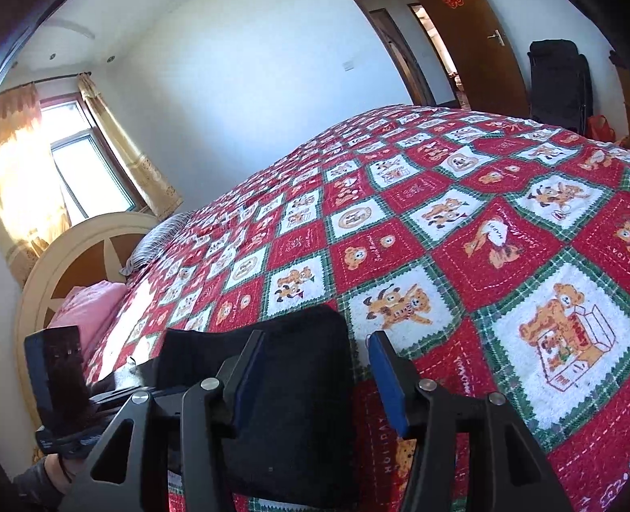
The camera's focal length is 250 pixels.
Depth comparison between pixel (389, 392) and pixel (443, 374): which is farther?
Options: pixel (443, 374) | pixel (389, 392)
pixel (443, 374)
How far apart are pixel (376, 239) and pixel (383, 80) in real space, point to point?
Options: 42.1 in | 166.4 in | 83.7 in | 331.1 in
83.7 in
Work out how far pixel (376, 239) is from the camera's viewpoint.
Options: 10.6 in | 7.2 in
10.6 in
